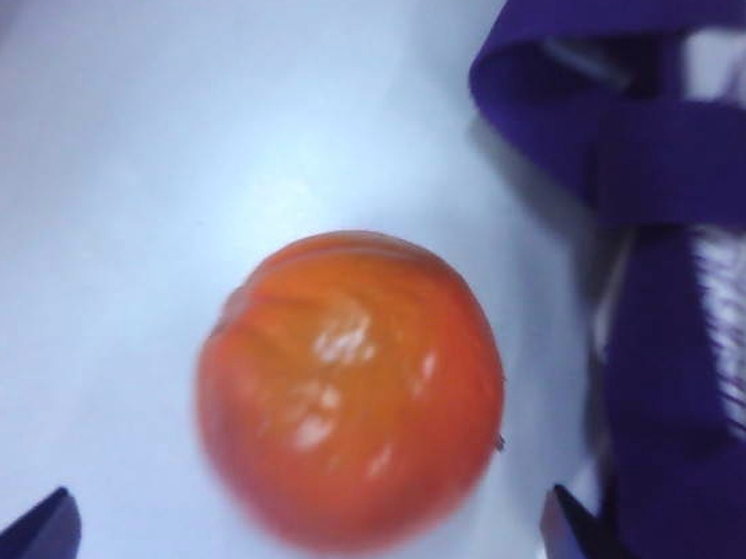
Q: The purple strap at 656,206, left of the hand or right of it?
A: Right
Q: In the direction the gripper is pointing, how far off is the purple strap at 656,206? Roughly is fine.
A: 9cm
